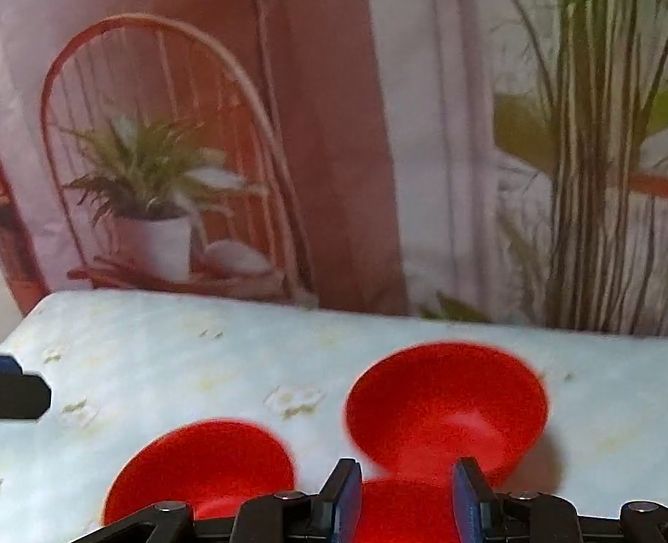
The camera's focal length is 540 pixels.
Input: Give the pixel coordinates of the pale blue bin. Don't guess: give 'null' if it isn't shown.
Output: null
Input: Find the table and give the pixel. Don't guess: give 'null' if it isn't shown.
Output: column 323, row 361
